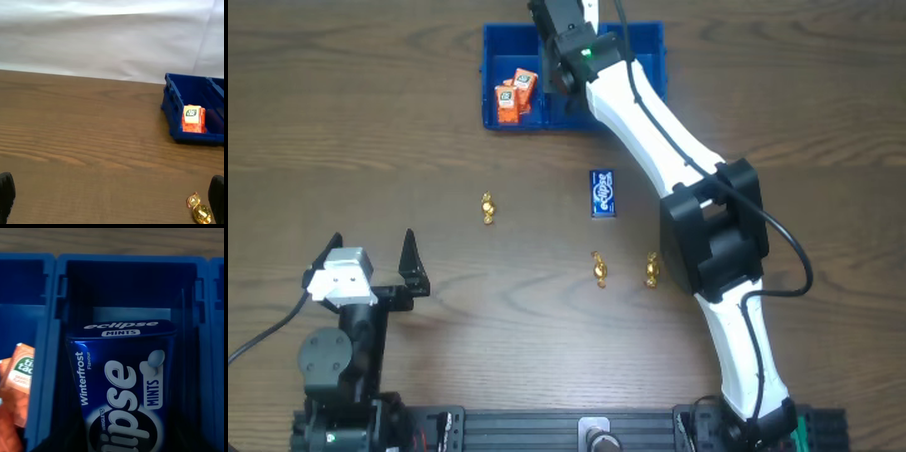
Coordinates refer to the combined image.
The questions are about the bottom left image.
Q: Estimate the distance from the camera to the tin at 119,390.
A: The estimated depth of the tin at 119,390 from the camera is 6.9 cm.
Q: From the camera's point of view, is pixel 123,444 more than 3 cm away?
A: Yes
Q: Depth reading at pixel 186,387?
A: From the lens, pixel 186,387 is about 13.4 cm away.
Q: What depth would a depth sensor at the camera report for pixel 20,341?
A: From the viewpoint of this photo, pixel 20,341 is 20.7 cm away.
